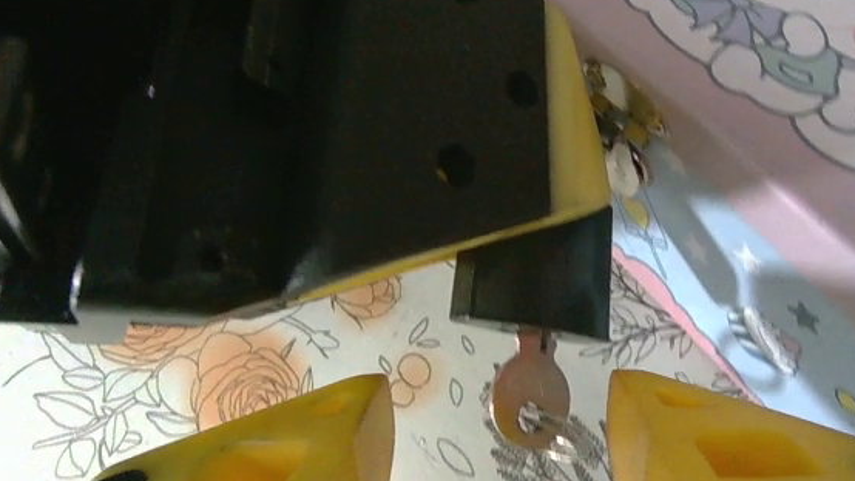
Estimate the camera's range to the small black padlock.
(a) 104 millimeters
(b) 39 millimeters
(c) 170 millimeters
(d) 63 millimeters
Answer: (a)
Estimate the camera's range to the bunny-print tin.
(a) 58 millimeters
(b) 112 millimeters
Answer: (b)
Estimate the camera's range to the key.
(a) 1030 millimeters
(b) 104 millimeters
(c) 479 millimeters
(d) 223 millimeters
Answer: (b)
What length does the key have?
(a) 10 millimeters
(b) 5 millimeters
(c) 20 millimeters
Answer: (c)
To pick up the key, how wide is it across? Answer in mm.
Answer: 13 millimeters
